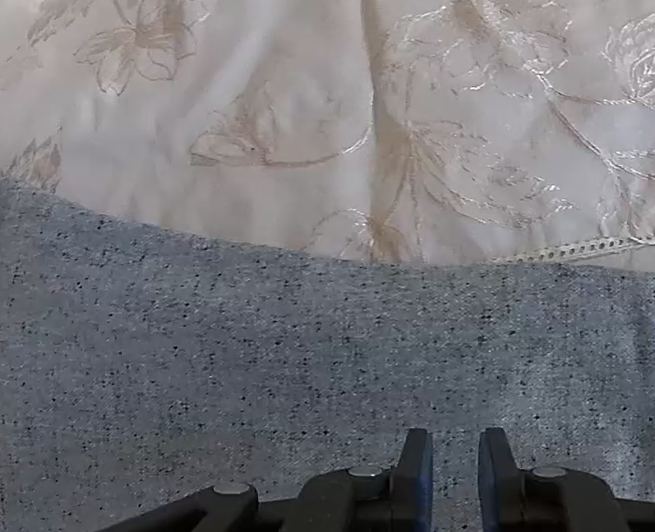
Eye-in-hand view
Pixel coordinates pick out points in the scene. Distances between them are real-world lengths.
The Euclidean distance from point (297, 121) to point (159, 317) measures 112 mm.
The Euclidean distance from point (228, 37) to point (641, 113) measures 215 mm.
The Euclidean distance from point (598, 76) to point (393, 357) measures 168 mm.
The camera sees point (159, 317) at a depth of 269 mm.
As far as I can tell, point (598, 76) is 266 mm from the camera.
